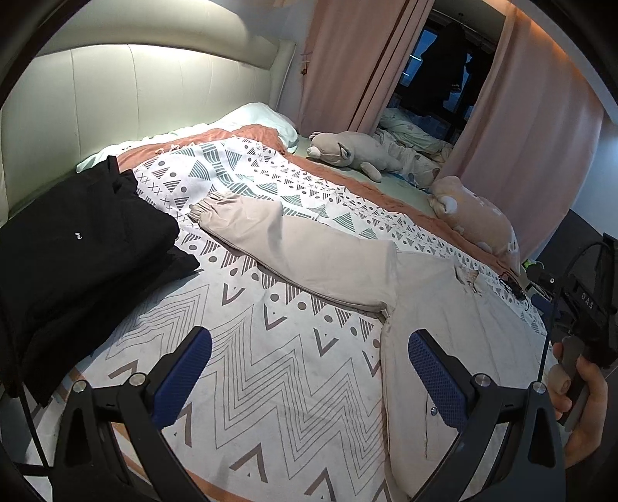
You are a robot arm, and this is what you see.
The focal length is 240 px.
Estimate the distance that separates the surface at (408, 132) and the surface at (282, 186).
I'd say 124.2 centimetres.
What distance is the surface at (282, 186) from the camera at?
I'd estimate 67.4 centimetres.
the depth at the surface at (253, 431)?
Somewhere near 19.9 centimetres.
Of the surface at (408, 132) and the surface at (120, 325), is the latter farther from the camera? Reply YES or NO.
NO
